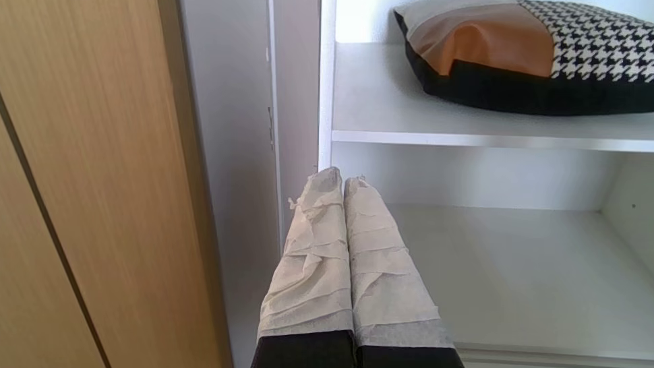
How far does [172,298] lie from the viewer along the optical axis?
1.440 feet

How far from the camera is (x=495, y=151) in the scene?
115.1cm

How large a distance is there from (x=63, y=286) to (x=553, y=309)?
0.95m

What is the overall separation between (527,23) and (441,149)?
0.52 metres

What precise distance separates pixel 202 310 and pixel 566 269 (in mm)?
931

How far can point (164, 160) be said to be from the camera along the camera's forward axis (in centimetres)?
36.0

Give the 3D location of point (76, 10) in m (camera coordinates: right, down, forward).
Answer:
(-0.176, -0.122, 0.299)

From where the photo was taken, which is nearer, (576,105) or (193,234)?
(193,234)

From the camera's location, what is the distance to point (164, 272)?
1.381 ft

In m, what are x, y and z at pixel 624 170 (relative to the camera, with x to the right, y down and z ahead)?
(0.724, -0.031, 1.117)

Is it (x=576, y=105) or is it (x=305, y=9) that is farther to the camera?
(x=576, y=105)

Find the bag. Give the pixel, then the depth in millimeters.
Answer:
(551, 54), 633 millimeters

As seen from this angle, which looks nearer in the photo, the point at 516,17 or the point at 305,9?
the point at 305,9

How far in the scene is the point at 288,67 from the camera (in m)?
0.48

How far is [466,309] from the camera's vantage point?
97.2 cm

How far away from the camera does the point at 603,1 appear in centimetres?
97.0

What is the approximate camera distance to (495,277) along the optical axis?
104.7cm

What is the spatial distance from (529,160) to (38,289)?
1106 mm
